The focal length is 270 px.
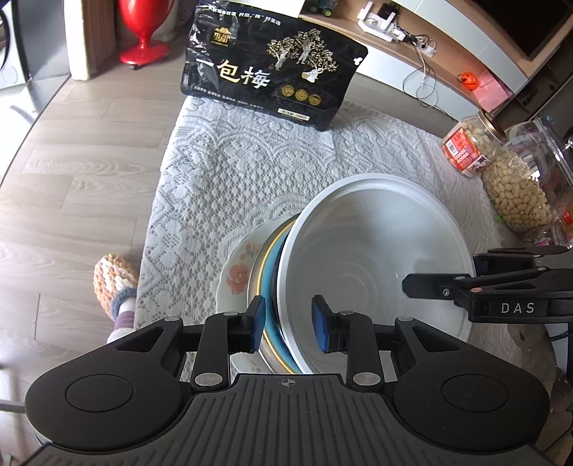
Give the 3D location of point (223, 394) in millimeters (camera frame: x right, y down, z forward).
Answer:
(-15, 37, 54)

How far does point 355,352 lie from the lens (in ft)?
0.243

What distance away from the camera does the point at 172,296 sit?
0.236 meters

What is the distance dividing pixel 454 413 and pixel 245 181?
0.312 meters

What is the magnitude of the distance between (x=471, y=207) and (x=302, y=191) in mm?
403

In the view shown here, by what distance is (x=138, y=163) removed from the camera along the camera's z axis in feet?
2.384

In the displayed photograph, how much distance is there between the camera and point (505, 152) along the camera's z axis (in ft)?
1.495

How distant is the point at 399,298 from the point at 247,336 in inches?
5.42

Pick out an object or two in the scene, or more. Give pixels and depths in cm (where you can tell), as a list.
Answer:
- wide white bowl [376, 257]: 19.1 cm
- white lace tablecloth [250, 171]

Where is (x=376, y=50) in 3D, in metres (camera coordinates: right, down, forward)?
(0.539, -1.123, 1.267)

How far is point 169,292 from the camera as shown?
237mm

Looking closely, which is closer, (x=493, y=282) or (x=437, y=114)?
(x=493, y=282)

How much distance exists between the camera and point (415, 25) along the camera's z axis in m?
1.295

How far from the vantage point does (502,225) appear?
1.661 feet

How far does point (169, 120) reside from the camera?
0.834 m

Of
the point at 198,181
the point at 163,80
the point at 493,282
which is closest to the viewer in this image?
the point at 493,282

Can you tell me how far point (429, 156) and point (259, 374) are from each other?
0.567m

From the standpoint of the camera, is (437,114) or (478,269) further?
(437,114)
